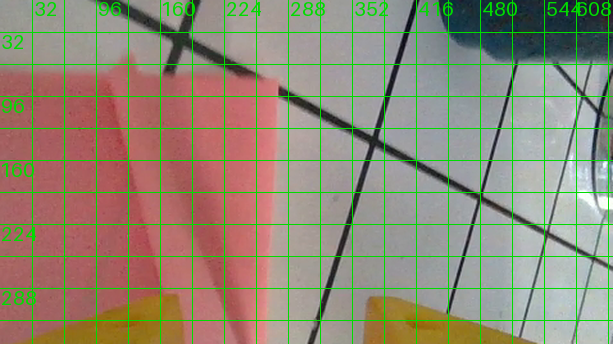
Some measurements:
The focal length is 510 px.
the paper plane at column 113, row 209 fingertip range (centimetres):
7.0
